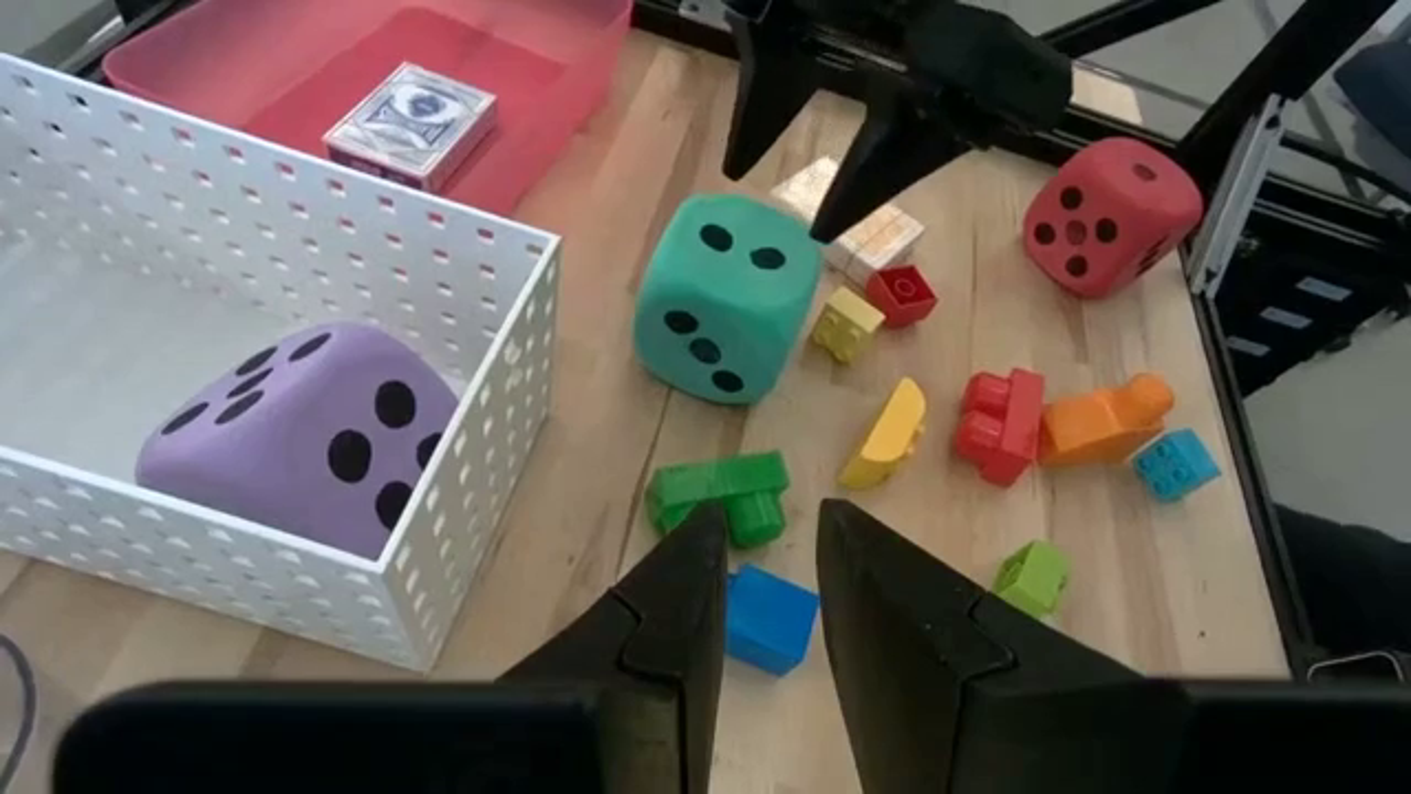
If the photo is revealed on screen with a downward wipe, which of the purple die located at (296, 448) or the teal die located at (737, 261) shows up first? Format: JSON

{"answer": "the teal die"}

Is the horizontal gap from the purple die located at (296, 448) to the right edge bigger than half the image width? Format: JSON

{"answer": "yes"}

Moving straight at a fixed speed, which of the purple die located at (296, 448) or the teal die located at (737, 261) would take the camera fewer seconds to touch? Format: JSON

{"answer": "the purple die"}

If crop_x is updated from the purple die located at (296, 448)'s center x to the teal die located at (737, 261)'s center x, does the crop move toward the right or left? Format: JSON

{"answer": "right"}

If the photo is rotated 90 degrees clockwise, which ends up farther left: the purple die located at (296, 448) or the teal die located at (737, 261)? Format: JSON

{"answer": "the purple die"}

